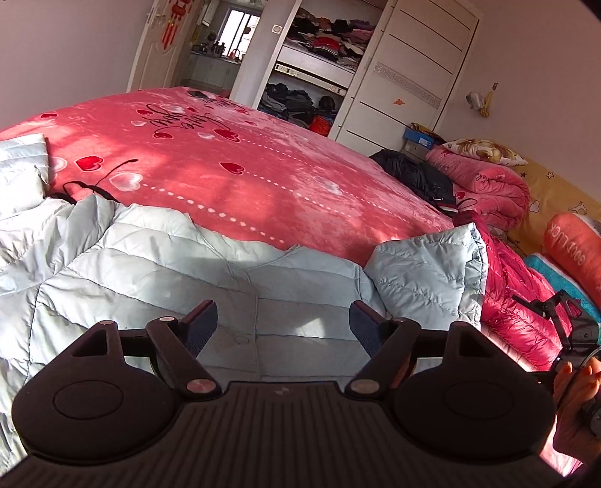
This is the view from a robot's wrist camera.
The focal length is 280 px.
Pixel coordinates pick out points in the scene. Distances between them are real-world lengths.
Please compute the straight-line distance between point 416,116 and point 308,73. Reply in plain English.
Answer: 1.02 m or so.
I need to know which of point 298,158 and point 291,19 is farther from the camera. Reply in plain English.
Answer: The farther one is point 291,19.
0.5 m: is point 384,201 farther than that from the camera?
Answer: Yes.
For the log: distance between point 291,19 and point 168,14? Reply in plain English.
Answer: About 1.09 m apart.
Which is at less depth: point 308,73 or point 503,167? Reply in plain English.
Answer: I'd say point 503,167.
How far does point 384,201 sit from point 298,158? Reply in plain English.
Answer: Somewhere around 0.23 m.
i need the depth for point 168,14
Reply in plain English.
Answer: I'd estimate 1.67 m.
